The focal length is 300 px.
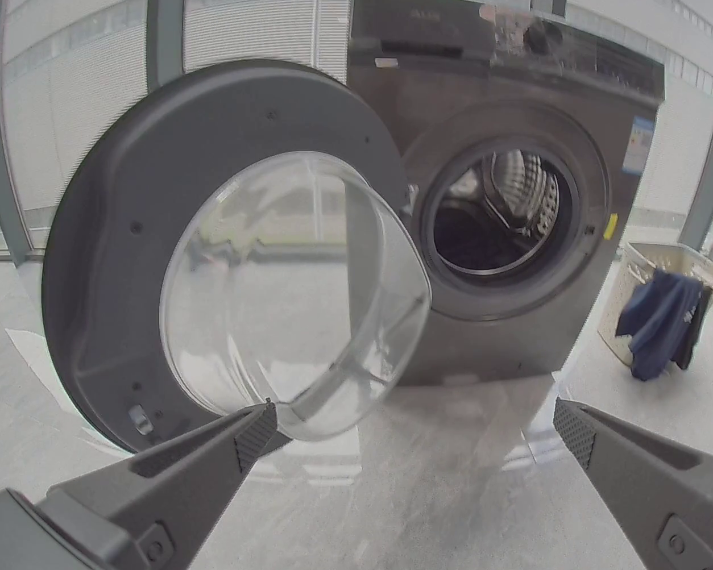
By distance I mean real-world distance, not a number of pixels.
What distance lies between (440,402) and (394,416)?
124 millimetres

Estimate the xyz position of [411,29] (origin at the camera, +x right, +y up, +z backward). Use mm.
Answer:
(64, 354, -316)

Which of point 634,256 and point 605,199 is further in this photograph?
point 634,256

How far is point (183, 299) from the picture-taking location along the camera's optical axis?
21.7 cm

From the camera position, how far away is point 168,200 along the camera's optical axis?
18.3cm

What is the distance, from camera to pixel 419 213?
0.488 meters

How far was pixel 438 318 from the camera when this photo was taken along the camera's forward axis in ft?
1.990

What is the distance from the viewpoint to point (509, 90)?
0.352 metres

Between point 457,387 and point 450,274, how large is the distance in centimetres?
35.9

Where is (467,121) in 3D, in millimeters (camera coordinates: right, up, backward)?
(166, 255, -394)

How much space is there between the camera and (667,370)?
64.5 centimetres

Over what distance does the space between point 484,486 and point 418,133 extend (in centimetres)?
69.3

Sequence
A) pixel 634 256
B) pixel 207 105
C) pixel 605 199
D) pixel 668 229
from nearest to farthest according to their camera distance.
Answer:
pixel 207 105 → pixel 605 199 → pixel 634 256 → pixel 668 229

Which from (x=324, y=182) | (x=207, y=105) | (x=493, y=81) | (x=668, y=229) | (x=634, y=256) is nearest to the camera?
(x=207, y=105)

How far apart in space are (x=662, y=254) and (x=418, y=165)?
101.9 cm

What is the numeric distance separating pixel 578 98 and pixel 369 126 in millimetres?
369

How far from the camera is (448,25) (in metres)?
0.308

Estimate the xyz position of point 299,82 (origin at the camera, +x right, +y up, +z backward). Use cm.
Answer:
(-5.3, 16.8, -21.6)

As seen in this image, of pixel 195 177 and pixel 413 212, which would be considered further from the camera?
pixel 413 212

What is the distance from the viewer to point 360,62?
1.170 feet

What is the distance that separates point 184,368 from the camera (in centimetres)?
23.3

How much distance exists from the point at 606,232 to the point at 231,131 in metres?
0.663

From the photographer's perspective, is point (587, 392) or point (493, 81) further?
point (587, 392)
